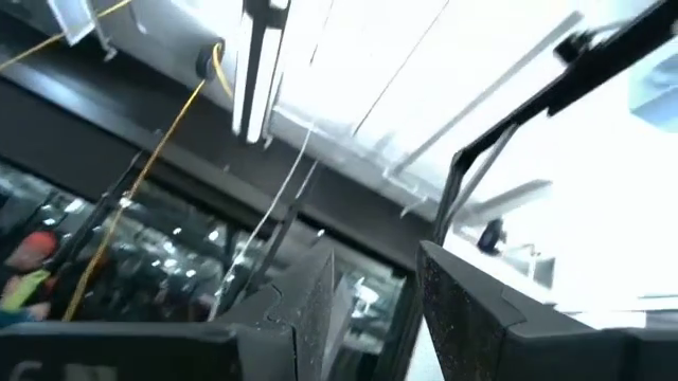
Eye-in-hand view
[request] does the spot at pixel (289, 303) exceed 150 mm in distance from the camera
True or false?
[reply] false
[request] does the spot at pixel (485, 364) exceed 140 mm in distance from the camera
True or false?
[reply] false
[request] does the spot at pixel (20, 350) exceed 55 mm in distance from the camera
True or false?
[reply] false
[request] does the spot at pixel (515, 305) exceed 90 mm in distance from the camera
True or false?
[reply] false
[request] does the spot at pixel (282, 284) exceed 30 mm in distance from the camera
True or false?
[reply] true
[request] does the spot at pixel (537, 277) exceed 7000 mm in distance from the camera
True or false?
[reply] false
